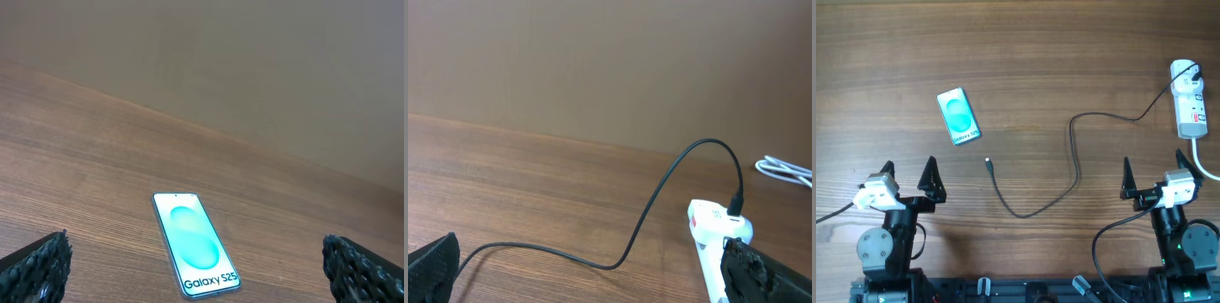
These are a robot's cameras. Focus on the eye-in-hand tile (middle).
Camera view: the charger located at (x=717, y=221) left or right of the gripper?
Right

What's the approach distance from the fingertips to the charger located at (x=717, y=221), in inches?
Approximately 7.6 in

